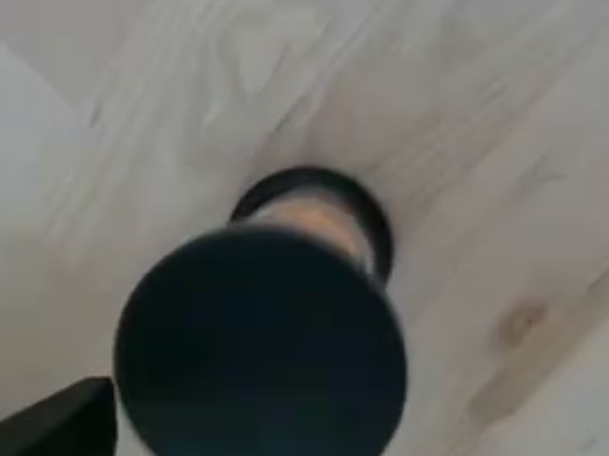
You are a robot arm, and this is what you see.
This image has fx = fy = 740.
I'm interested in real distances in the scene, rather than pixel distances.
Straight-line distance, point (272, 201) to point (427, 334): 0.06 m.
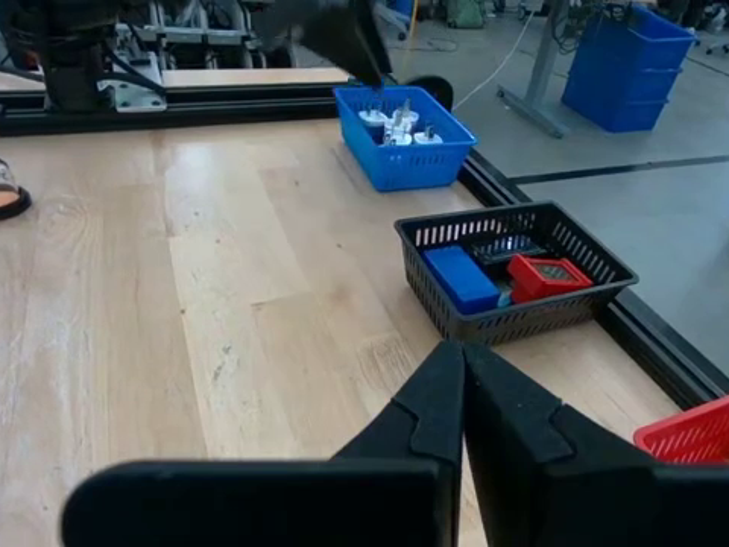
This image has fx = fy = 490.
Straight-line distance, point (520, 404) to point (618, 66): 3.25 m.
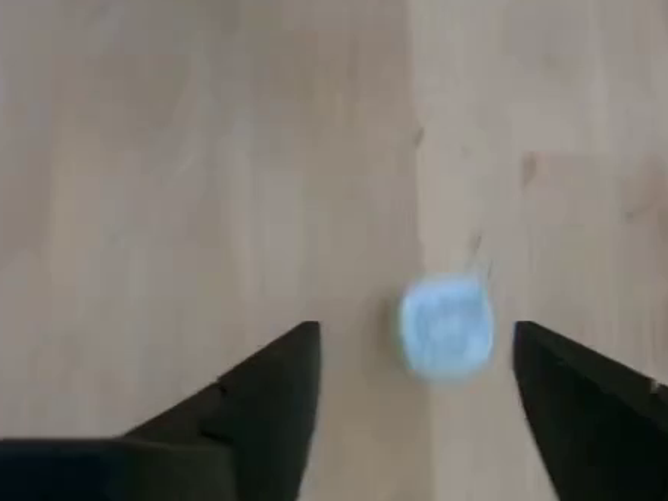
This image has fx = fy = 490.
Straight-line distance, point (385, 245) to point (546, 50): 0.11 m.
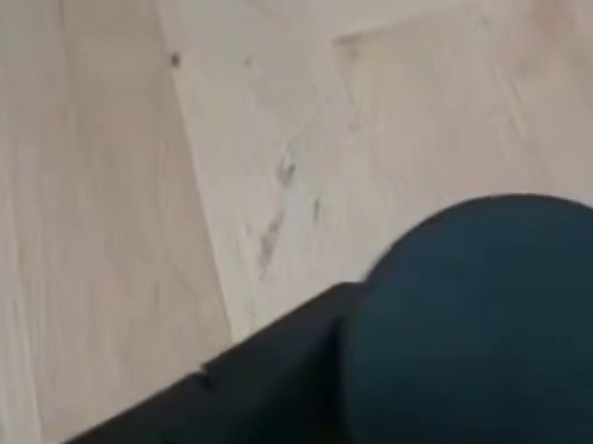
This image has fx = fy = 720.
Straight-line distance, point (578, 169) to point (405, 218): 0.05 m.
